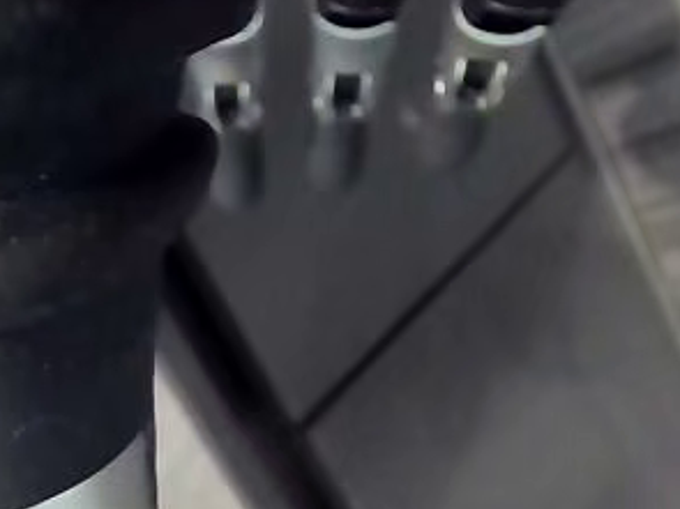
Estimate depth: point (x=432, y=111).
16.8 centimeters.
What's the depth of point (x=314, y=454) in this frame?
27.2 centimeters.
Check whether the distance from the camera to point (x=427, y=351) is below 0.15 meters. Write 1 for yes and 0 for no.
0
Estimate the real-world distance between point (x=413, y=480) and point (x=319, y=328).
8.1 centimeters.
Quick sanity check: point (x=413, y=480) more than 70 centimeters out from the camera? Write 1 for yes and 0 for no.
0
